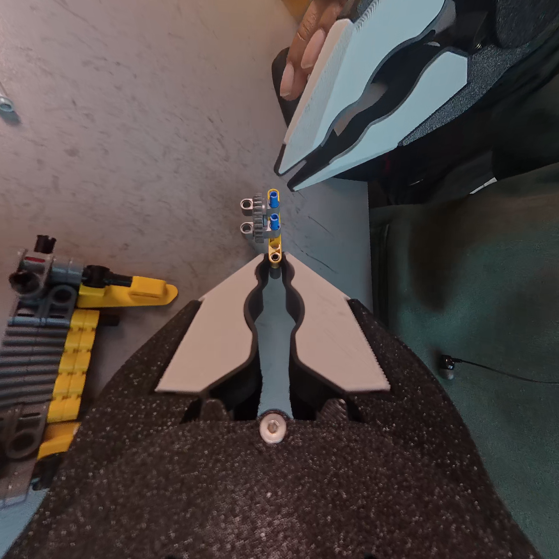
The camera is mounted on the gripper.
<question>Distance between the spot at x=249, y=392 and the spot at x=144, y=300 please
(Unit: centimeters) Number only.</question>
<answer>6.9</answer>
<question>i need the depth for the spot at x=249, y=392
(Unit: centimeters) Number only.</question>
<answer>7.3</answer>
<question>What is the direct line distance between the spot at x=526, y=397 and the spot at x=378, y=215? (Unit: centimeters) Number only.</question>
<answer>21.8</answer>
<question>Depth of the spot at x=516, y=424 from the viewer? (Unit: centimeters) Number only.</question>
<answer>17.2</answer>
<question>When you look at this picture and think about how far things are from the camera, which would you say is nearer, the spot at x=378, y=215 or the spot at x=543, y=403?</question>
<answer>spot at x=543, y=403</answer>
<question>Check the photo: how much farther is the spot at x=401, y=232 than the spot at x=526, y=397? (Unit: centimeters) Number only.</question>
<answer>9.0</answer>
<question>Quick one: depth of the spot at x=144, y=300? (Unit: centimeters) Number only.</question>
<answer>11.0</answer>
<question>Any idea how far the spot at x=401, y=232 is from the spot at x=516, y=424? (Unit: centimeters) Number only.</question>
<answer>18.6</answer>
